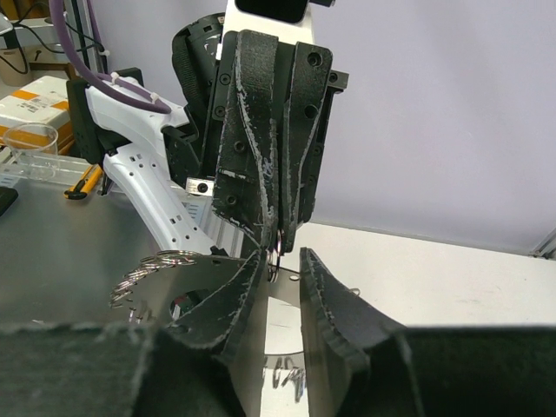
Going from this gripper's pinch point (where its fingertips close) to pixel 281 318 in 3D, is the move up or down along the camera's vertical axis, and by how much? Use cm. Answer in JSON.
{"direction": "down", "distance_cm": 16.7}

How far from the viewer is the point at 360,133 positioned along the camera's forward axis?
0.722 m

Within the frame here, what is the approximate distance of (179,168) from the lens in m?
0.358

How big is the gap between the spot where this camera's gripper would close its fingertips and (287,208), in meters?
0.022

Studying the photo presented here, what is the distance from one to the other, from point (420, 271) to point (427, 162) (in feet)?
0.728

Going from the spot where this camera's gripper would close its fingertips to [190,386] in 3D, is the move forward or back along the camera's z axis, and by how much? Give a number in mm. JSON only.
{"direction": "back", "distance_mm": 104}

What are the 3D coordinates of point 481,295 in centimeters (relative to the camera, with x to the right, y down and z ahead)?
(40.8, 17.5, 73.6)

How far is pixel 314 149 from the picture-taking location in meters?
0.231

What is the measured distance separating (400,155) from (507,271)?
1.162 feet

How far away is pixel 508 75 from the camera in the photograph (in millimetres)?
626

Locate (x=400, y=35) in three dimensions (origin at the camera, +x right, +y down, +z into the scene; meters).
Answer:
(0.198, -0.279, 0.599)

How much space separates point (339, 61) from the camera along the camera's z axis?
636 millimetres

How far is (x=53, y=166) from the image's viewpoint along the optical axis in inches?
31.71

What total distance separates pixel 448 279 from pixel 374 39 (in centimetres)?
48.3

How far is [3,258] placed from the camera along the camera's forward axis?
63.3cm

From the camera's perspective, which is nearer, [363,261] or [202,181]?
[202,181]

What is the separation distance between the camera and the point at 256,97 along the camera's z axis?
0.193 meters

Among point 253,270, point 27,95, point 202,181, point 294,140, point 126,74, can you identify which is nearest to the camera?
point 253,270

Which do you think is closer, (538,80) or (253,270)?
(253,270)

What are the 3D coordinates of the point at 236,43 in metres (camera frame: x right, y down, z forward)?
(-0.022, -0.088, 0.200)

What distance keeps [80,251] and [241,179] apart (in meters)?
0.570

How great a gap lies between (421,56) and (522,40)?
155 millimetres

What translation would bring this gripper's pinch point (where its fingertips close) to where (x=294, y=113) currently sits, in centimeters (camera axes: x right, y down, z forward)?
(0.7, -6.9, 4.7)

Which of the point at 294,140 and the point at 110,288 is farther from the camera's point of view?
the point at 110,288

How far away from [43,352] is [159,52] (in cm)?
71.4

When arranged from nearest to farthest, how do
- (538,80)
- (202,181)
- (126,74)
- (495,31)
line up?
(202,181) < (126,74) < (495,31) < (538,80)

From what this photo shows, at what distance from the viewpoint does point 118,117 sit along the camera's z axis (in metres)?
0.446
